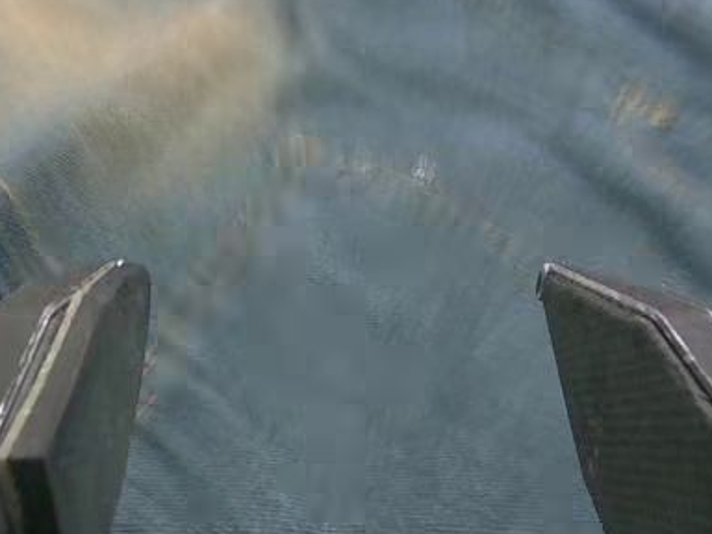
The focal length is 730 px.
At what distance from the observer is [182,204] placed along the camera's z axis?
0.179 m

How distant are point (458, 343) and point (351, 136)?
7.0cm

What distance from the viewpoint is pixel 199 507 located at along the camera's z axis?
5.33 inches

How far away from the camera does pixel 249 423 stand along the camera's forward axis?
0.484 feet

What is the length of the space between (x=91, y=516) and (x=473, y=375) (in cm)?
11.0

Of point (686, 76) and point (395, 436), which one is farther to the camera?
point (686, 76)

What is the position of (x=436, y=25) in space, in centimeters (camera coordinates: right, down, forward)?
(2.6, -8.0, 24.4)

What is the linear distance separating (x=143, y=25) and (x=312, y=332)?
0.118 m

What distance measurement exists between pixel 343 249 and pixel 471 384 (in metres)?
0.045

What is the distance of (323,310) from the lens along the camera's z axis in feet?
0.549

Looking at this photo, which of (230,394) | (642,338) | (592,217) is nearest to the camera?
(642,338)

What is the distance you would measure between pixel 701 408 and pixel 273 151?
147 mm

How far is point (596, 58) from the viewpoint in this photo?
24.6 centimetres

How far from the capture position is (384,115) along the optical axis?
0.214 meters

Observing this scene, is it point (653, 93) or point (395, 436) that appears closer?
point (395, 436)

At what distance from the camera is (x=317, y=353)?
0.160 m

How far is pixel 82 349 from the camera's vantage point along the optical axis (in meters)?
0.067

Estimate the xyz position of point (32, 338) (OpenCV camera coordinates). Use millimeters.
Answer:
(-30, 7, 67)

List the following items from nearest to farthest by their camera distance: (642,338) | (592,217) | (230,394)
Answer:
(642,338), (230,394), (592,217)

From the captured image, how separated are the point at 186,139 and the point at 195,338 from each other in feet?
0.204

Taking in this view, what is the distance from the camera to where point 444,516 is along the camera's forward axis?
143 mm

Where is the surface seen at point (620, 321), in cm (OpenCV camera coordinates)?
(2.8, 0.6, 7.9)

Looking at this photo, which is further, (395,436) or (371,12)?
(371,12)
